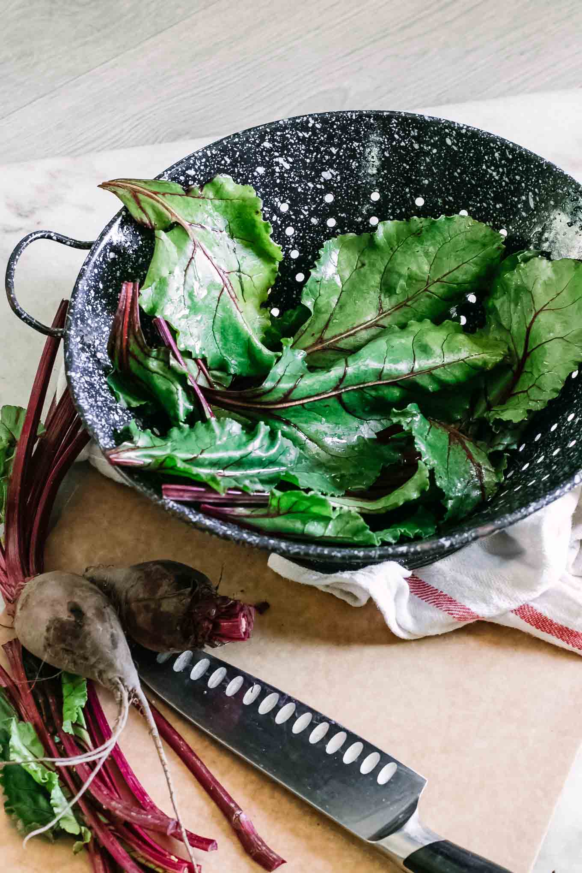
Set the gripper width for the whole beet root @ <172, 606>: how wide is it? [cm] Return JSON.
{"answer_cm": 4.8}
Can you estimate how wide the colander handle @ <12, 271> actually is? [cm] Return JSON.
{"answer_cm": 5.0}
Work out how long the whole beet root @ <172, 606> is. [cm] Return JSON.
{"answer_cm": 9.3}
